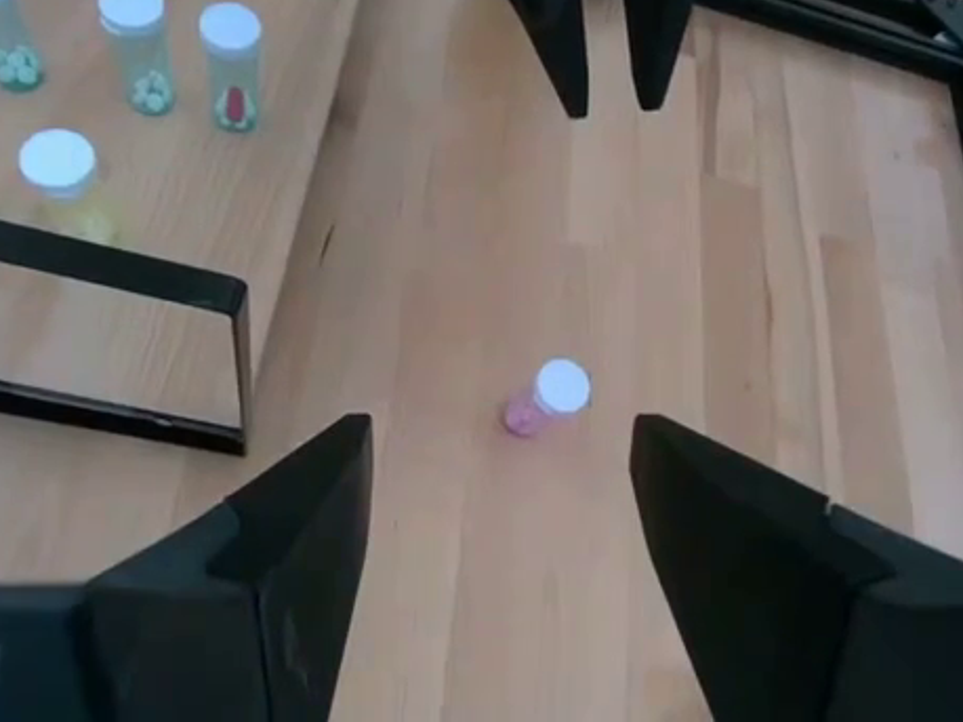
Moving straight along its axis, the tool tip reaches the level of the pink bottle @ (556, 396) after 0.198 m.
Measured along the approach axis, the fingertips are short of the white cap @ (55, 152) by 0.173 m.
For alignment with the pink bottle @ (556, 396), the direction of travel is right.
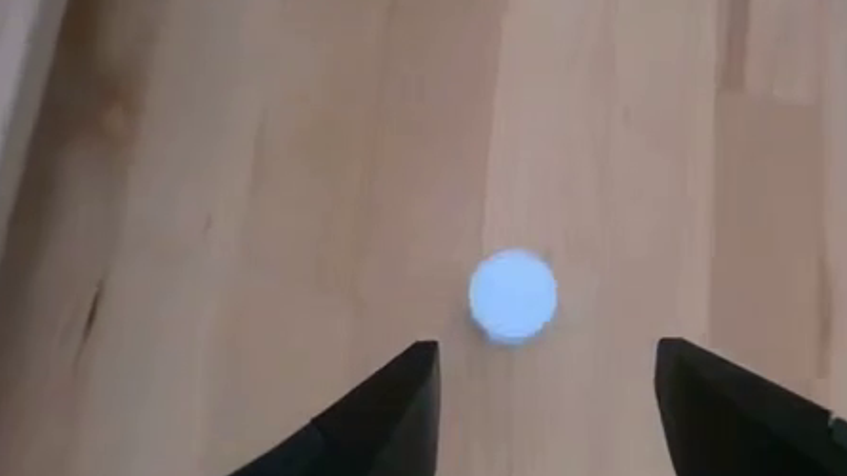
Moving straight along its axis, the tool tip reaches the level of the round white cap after 0.075 m.
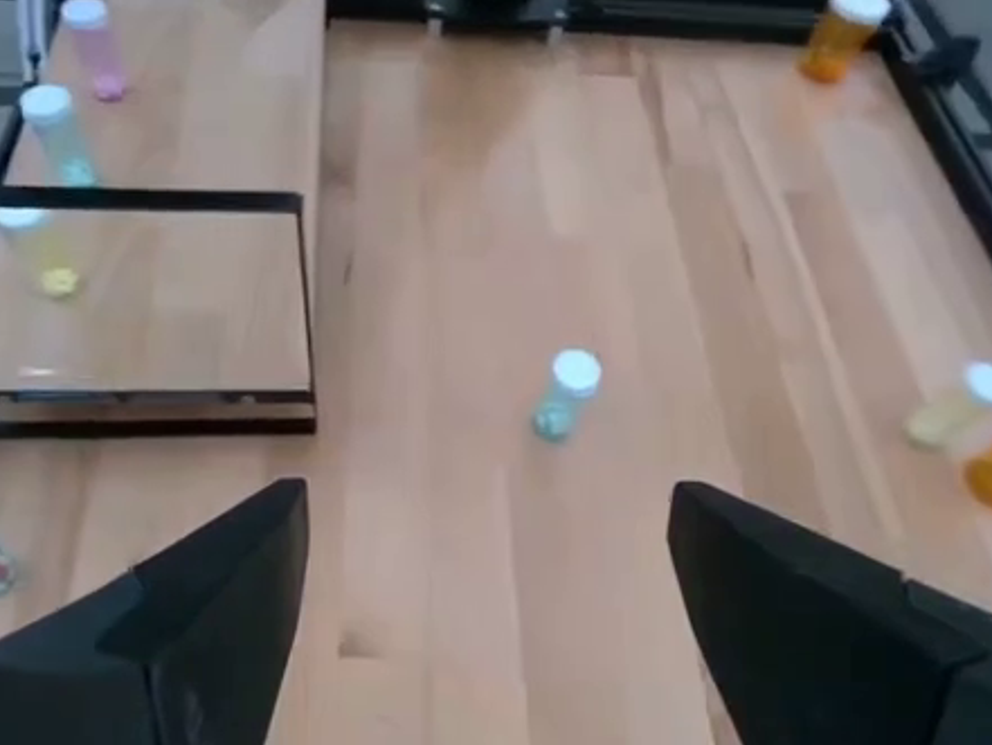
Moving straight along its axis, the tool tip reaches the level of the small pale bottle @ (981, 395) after 0.288 m.
